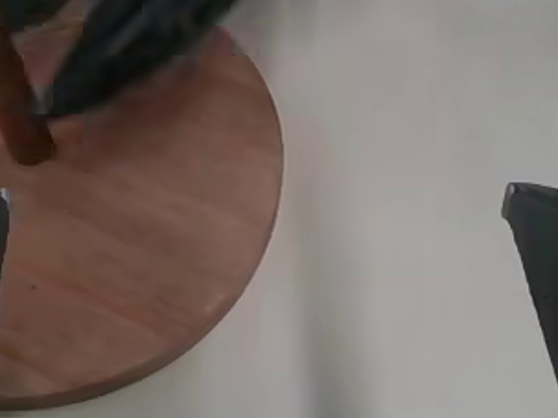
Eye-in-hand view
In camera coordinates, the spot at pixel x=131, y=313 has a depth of 18.2 cm.
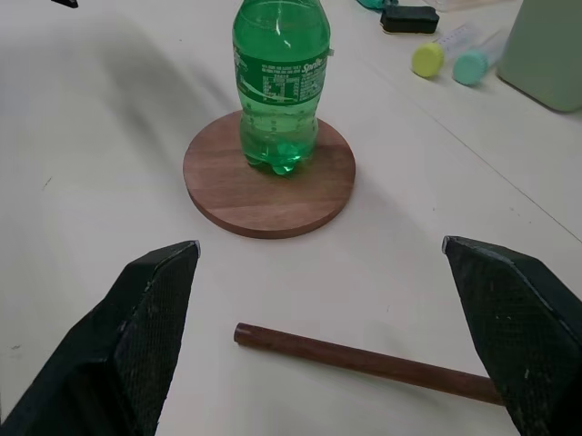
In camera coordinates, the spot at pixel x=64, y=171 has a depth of 29.3 cm.
